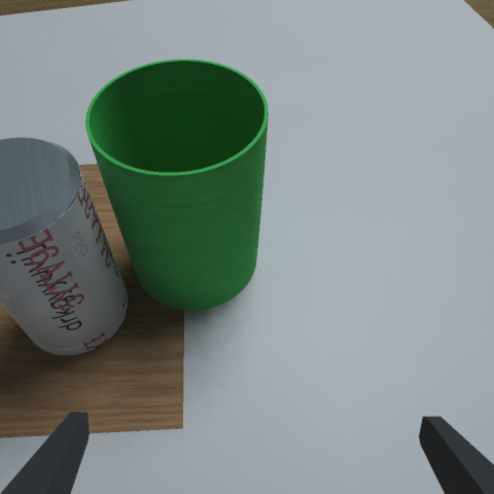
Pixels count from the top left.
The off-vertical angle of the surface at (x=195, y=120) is 0 degrees.
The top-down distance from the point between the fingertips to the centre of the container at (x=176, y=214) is 0.160 m.
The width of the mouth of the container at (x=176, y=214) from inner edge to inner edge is 0.086 m.
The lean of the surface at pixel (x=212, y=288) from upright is 1 degree.
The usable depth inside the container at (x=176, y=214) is 0.123 m.
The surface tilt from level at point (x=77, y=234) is 90 degrees.
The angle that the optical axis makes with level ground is 54 degrees.
